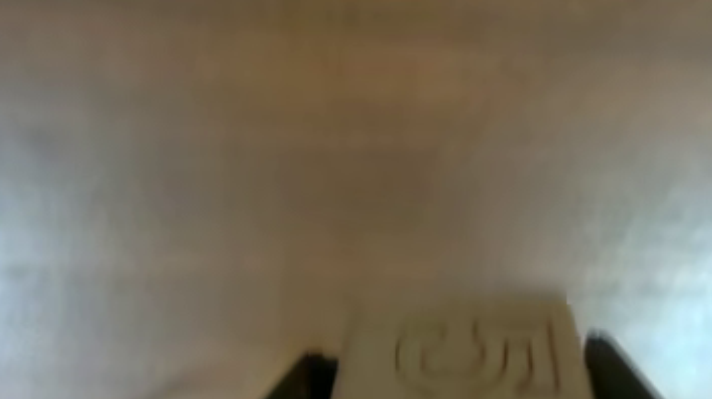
Tell me how far into the scene the spot at (x=182, y=393) sits, measured from the camera.
Options: 14.4 inches | 8.2 inches | 4.7 inches | 2.6 inches
Answer: 14.4 inches
Okay, the spot at (x=245, y=99) versus the spot at (x=255, y=331): which one's closer to the camera?
Options: the spot at (x=255, y=331) | the spot at (x=245, y=99)
Answer: the spot at (x=245, y=99)
Tell me how far into the scene the spot at (x=321, y=65) sits, measured from the camera.
Options: 5.7 inches | 2.9 inches | 11.3 inches | 1.5 inches
Answer: 11.3 inches
Quick sanity check: the spot at (x=702, y=252) more than 30 inches out from the camera?
Options: Yes | No
Answer: No
How much distance lies between the spot at (x=245, y=99) and the spot at (x=255, y=331), point to point?
Options: 4.8 inches | 2.8 inches
Answer: 4.8 inches
What's the distance to the spot at (x=507, y=230) from the camera position?
Options: 12.5 inches | 18.1 inches
Answer: 12.5 inches
How far does the camera sit from the spot at (x=648, y=134)?
Options: 11.6 inches | 7.6 inches
Answer: 11.6 inches
Distance from the spot at (x=321, y=65) to the spot at (x=648, y=134)?
Options: 6.1 inches | 11.2 inches
Answer: 6.1 inches
